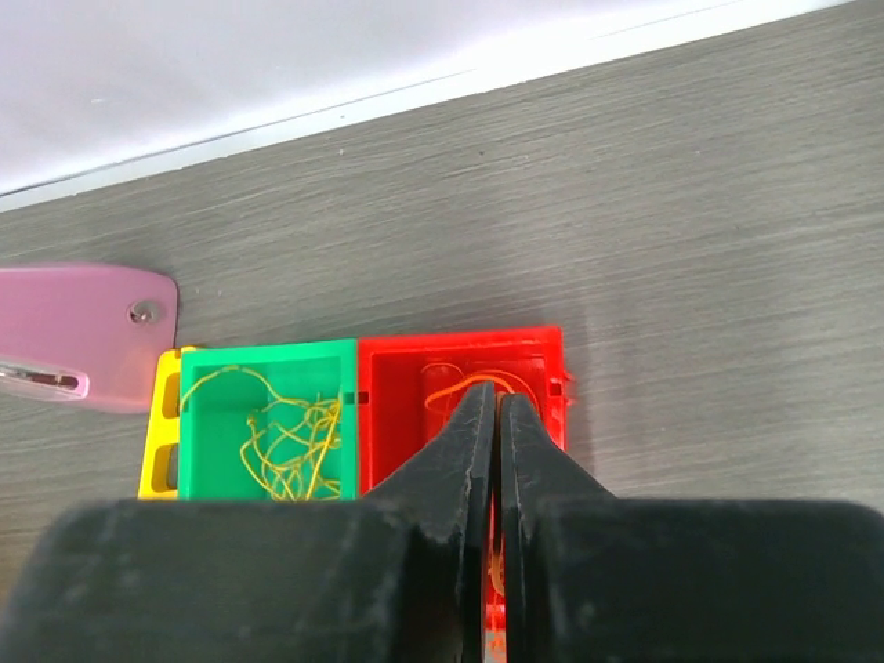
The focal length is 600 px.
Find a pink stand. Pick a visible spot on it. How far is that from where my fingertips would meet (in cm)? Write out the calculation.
Where the fingertips would meet: at (496, 401), depth ≈ 14.9 cm
Pink stand: at (44, 332), depth ≈ 38.0 cm
Ahead = object depth - fingertip depth = 38.0 - 14.9 = 23.1 cm
Right of the fingertips ≈ -29.5 cm
Down from the fingertips ≈ -1.8 cm
Distance = √(ahead² + right² + down²) = √(23.1² + (-29.5)² + (-1.8)²) = 37.5 cm
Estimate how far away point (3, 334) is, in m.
0.358
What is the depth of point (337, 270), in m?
0.448
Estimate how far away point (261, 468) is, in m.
0.411
